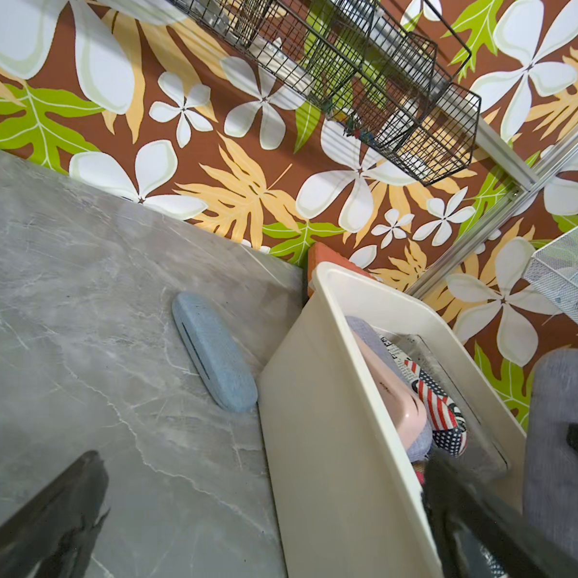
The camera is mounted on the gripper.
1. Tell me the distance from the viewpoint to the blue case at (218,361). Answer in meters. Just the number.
0.368
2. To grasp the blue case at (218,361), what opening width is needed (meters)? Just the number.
0.056
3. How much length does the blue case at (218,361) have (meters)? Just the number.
0.156
